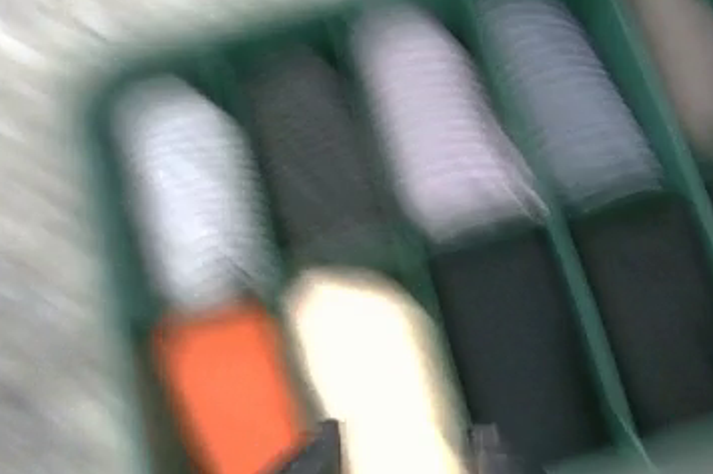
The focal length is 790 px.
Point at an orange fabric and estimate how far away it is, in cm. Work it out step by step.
Location: (221, 361)
Opposite edges: (177, 415), (290, 378)
Size in pixels = √((290 − 177)² + (415 − 378)²) = 119 px
Physical size ≈ 4.7 cm
Distance = focal length × physical size ÷ size in pixels = 790 × 4.7 ÷ 119 = 31.2 cm
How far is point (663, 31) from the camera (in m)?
0.35
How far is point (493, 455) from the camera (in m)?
0.12
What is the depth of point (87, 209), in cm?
41.7
